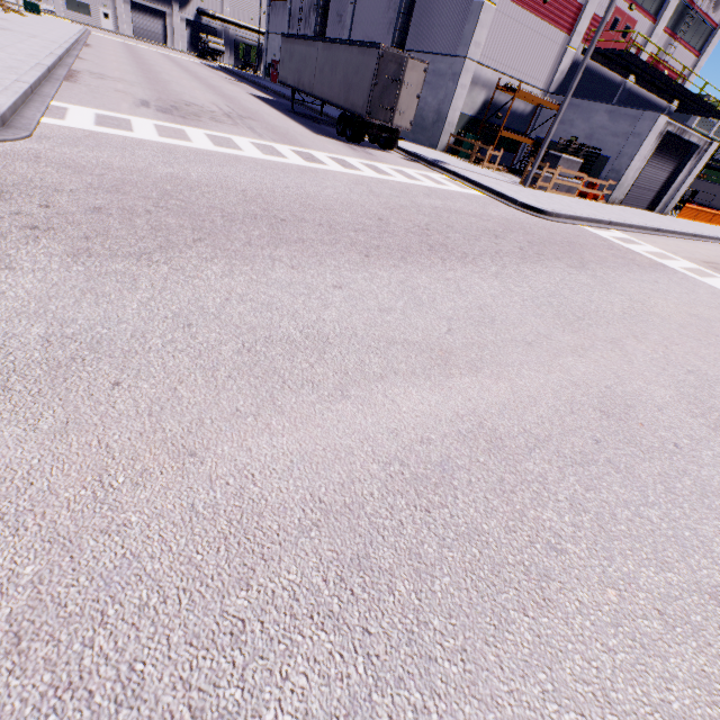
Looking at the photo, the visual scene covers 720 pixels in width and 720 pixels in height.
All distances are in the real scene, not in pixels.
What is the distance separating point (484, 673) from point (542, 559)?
0.90 metres

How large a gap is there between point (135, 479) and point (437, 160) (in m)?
21.2

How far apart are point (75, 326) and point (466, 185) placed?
16.7 metres

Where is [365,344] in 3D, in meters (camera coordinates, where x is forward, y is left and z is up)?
(4.08, -0.06, 0.17)

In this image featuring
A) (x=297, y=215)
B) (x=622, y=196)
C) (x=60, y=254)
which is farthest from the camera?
(x=622, y=196)

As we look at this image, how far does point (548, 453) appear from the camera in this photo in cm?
337

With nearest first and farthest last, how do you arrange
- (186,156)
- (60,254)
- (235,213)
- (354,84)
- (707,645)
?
(707,645)
(60,254)
(235,213)
(186,156)
(354,84)

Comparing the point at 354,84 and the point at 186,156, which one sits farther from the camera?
the point at 354,84

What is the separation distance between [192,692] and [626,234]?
2049cm

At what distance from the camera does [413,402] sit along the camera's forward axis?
3.49 meters

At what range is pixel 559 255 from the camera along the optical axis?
9781 millimetres

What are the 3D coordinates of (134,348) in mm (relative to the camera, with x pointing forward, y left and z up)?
(3166, 1984, 104)

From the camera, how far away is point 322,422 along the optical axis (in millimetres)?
3006

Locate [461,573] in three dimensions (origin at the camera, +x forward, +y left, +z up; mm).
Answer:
(2285, -646, -1353)

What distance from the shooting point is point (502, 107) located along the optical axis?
23.0 meters

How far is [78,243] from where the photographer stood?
4324 mm

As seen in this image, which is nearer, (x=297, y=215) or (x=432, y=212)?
(x=297, y=215)

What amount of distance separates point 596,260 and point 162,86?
71.6 ft

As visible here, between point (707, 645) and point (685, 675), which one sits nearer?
point (685, 675)

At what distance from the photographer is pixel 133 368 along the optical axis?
2.98 metres

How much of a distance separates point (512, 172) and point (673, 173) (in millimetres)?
10951

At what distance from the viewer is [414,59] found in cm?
1647

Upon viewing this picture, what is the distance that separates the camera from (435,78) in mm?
23516
